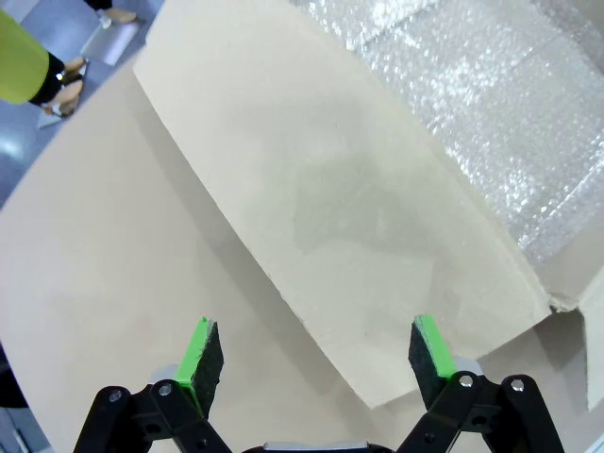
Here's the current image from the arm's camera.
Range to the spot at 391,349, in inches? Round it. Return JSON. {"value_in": 7}
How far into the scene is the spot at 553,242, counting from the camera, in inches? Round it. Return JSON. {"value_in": 8}
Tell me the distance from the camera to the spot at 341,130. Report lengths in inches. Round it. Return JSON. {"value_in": 7}
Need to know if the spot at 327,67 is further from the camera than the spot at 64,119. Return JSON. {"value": false}
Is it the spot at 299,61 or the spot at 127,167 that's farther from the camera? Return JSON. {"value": "spot at 127,167"}
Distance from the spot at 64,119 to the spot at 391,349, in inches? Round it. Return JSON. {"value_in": 73}
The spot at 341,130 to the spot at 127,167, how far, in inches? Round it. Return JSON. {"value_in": 9}
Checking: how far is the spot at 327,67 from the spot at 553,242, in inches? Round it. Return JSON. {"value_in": 7}
